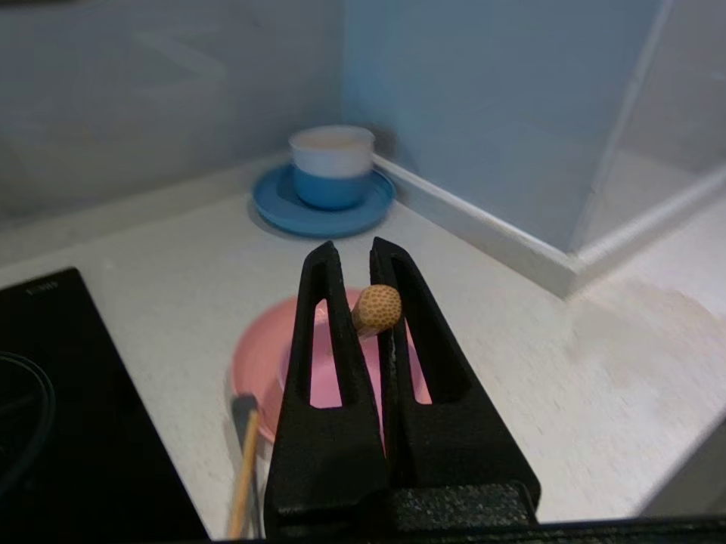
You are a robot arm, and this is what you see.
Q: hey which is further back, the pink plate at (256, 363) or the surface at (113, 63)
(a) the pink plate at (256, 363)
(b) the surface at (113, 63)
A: b
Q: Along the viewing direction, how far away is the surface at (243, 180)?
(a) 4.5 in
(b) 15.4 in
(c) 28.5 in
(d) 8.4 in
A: c
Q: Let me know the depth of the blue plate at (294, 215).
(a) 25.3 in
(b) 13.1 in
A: a
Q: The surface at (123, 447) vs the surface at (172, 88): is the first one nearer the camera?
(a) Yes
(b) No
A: a
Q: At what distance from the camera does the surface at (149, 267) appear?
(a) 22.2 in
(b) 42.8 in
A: a
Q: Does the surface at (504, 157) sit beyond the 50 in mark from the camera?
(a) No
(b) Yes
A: a
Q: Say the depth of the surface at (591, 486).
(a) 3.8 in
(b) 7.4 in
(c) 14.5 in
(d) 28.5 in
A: c
